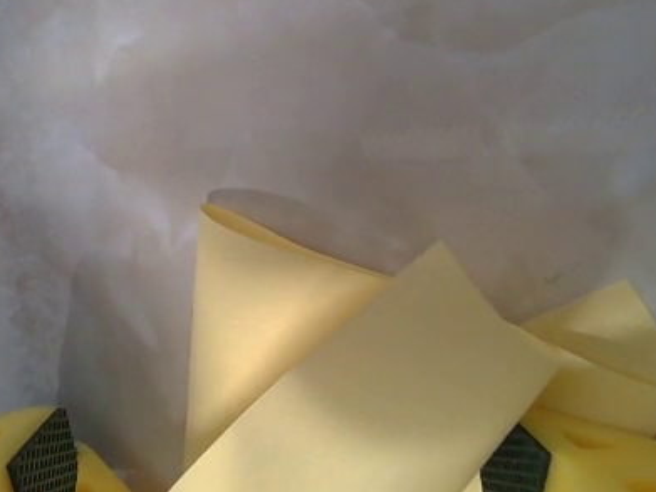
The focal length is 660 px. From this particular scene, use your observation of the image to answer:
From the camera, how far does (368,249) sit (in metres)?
0.104

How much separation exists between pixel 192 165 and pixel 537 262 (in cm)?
6.6

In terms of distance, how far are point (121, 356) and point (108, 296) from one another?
14mm

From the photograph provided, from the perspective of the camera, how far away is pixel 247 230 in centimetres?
11.9

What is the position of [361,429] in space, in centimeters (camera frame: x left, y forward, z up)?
(-0.5, 9.9, -2.6)

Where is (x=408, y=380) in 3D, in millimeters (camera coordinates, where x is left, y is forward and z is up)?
(-11, 95, -19)

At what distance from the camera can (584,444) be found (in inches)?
3.24

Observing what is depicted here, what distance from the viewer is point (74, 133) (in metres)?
0.144

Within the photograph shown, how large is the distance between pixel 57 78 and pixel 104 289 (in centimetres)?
5.0

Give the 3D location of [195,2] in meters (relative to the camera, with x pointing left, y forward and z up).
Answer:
(0.024, 0.114, 0.044)

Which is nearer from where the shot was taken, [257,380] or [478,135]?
[478,135]

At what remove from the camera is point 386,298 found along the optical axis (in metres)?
0.099

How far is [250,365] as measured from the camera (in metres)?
0.122

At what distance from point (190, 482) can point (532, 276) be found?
0.240 ft

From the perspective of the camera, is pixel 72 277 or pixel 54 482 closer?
pixel 54 482

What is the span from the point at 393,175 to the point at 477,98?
17mm

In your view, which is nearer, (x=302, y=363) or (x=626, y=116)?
(x=626, y=116)

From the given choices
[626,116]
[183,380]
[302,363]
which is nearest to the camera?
[626,116]

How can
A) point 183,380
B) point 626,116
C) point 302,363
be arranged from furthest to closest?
1. point 183,380
2. point 302,363
3. point 626,116

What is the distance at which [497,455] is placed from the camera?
9.6 centimetres

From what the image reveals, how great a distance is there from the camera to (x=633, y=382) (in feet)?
0.281

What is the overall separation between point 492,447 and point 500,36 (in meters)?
0.053

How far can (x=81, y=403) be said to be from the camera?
0.551ft
